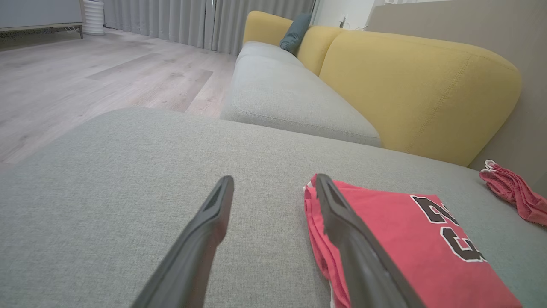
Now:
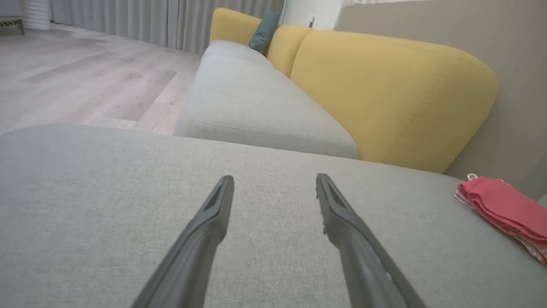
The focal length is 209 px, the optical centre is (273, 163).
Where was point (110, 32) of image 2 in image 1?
[153, 35]
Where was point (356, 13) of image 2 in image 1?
[387, 12]
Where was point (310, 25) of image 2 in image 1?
[341, 25]
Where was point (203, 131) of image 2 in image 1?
[245, 119]
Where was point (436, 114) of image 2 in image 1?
[457, 108]
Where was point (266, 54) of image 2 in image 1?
[296, 55]
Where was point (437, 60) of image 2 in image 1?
[459, 58]
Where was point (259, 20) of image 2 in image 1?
[290, 22]
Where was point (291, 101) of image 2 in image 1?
[320, 97]
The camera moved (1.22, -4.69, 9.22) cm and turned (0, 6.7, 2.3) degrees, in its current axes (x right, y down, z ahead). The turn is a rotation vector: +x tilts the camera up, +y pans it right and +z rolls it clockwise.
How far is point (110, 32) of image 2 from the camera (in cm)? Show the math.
In image 1: (153, 35)
Lens distortion: too large to triangulate
Estimated depth ≈ 285.6 cm
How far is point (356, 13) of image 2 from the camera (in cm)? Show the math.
In image 1: (387, 12)
Lens distortion: small
Without the rotation = (387, 12) rotated by (0, -6.7, -2.3) degrees = (351, 16)
Disparity in x = 351 - 356 = -5 px, too small to triangulate
Estimated depth ≈ 138.4 cm
